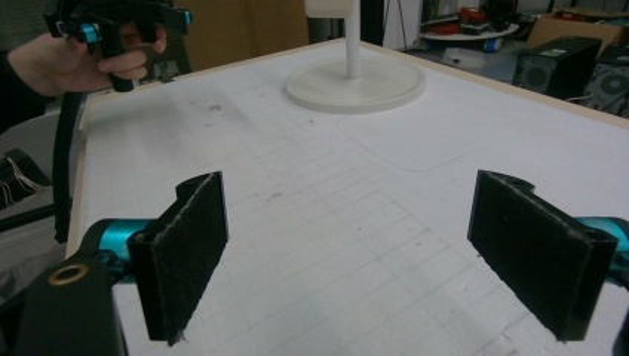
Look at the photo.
Seen from the camera, pixel [49, 246] lies at a depth of 111.9 centimetres.
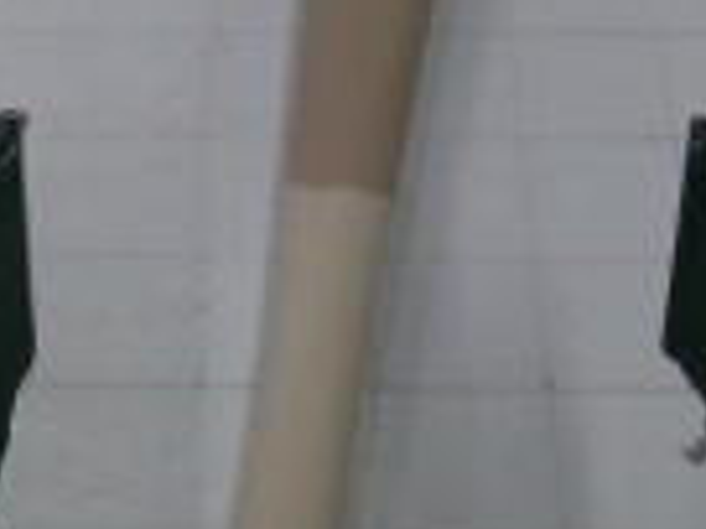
Seen from the camera, pixel [267, 526] lies at a depth of 14.9 centimetres.
